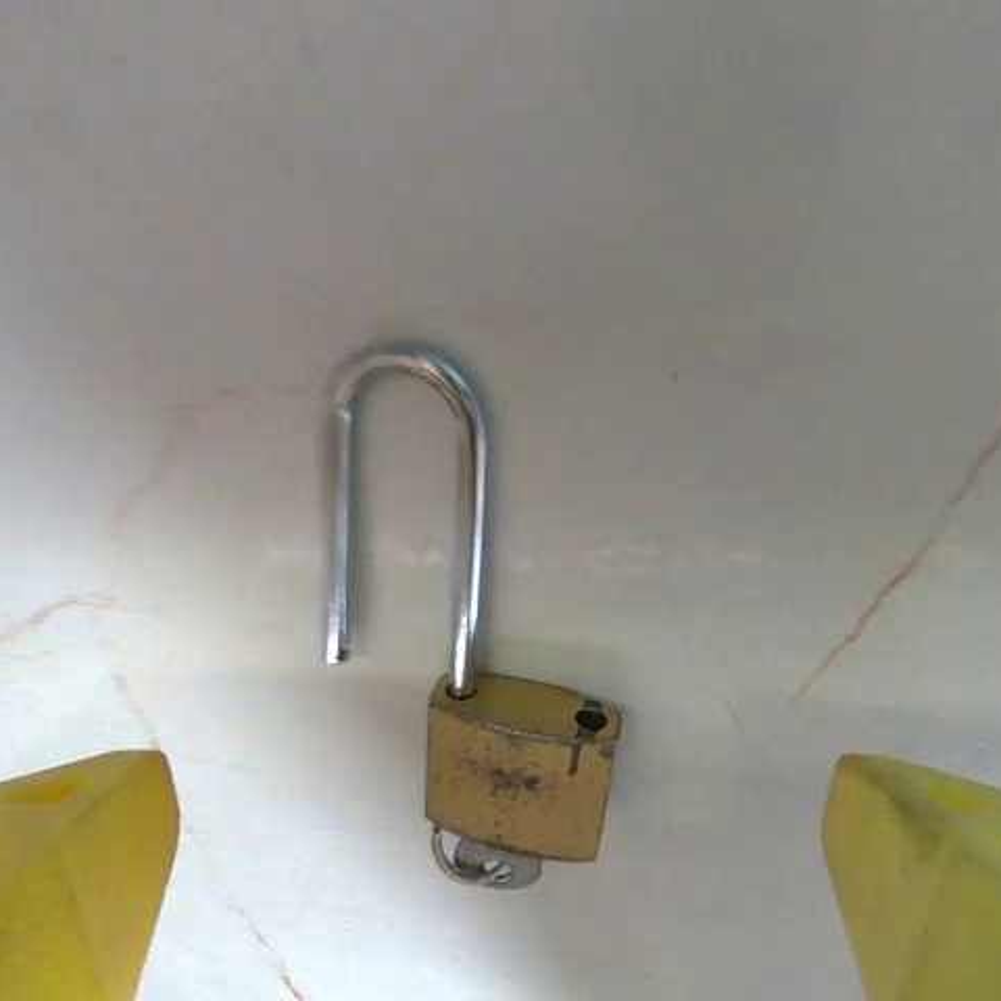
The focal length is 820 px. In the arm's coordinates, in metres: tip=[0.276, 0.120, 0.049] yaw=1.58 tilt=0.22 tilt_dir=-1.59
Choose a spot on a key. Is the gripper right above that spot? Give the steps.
Key: at (484, 860)
Where the gripper would land: (555, 609)
Error right in the picture ≈ -0.009 m
Error up in the picture ≈ -0.048 m
Picture right, in the arm's axes = (cos(yaw), sin(yaw)) = (cos(1.58), sin(1.58)) = (-0.009, 1.000)
Picture up, in the arm's axes = (-sin(yaw), cos(yaw)) = (-1.000, -0.009)
Move = error right · picture right + error up · picture up = -0.009 · (-0.009, 1.000) + (-0.048) · (-1.000, -0.009) = (0.048, -0.009) m
Target = tip + move = (0.276, 0.120) + (0.048, -0.009) = (0.324, 0.111) m
Distance to move = √(0.048² + (-0.009)²) = 0.049 m
Lined up (within 0.02 m)? 0.049 ≥ 0.02, so no
